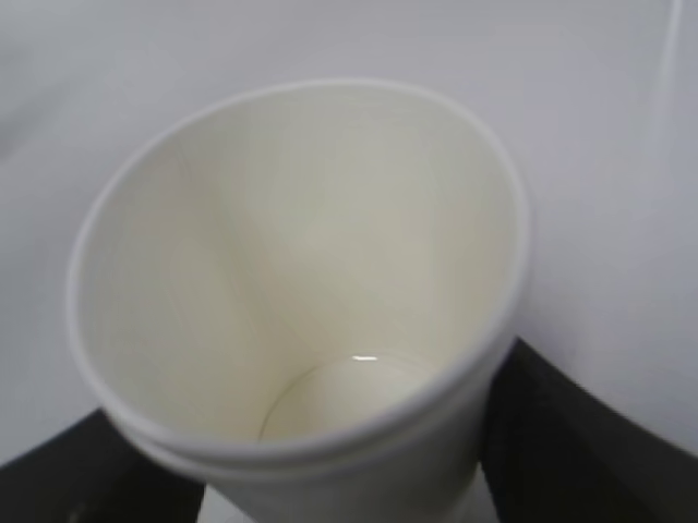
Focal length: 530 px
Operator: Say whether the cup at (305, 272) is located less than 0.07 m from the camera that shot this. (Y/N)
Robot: N
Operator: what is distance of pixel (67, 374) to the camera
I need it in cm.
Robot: 17.9 cm
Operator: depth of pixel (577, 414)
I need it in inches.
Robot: 3.1 in
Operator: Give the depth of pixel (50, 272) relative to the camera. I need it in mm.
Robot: 221 mm
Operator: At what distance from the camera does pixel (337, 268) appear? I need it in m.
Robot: 0.136 m
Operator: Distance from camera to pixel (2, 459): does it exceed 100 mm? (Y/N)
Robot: Y
